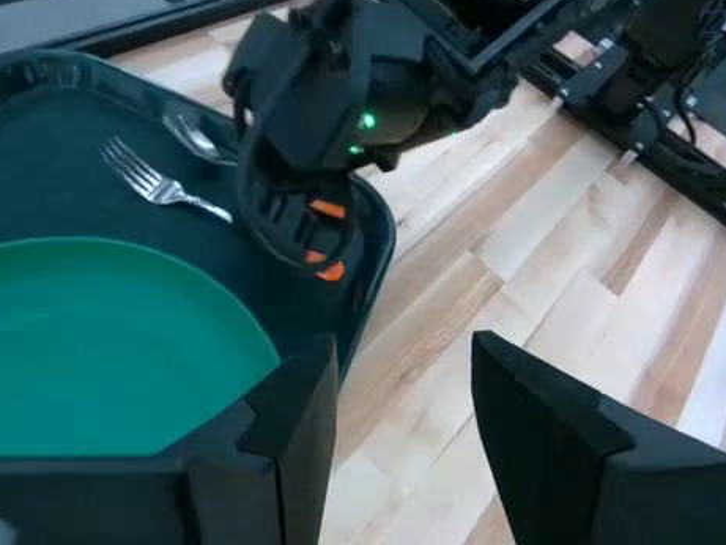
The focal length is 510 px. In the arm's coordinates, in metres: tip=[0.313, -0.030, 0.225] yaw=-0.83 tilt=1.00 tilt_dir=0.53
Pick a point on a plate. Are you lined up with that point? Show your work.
Plate: pixel (59, 347)
Spot straight below the gripper: (253, 523)
Gap right in the picture ~ -0.128 m
Gap up in the picture ~ 0.088 m
Picture right, in the arm's axes = (cos(yaw), sin(yaw)) = (cos(-0.83), sin(-0.83)) = (0.675, -0.738)
Picture up, in the arm's axes = (-sin(yaw), cos(yaw)) = (0.738, 0.675)
Move = gap right * picture right + gap up * picture up = -0.128 * (0.675, -0.738) + 0.088 * (0.738, 0.675) = (-0.021, 0.154) m
Goal = tip + move = (0.313, -0.030) + (-0.021, 0.154) = (0.292, 0.124) m
Length of the move = sqrt((-0.021)**2 + 0.154**2) = 0.155 m
Lined up (within 0.02 m)? 0.155 >= 0.02, so no
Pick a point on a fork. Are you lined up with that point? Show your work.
Fork: pixel (153, 185)
Spot straight below the gripper: (253, 523)
Gap right in the picture ~ -0.105 m
Gap up in the picture ~ 0.237 m
Picture right, in the arm's axes = (cos(yaw), sin(yaw)) = (cos(-0.83), sin(-0.83)) = (0.675, -0.738)
Picture up, in the arm's axes = (-sin(yaw), cos(yaw)) = (0.738, 0.675)
Move = gap right * picture right + gap up * picture up = -0.105 * (0.675, -0.738) + 0.237 * (0.738, 0.675) = (0.104, 0.237) m
Goal = tip + move = (0.313, -0.030) + (0.104, 0.237) = (0.417, 0.207) m
Length of the move = sqrt(0.104**2 + 0.237**2) = 0.259 m
Lined up (within 0.02 m)? 0.259 >= 0.02, so no
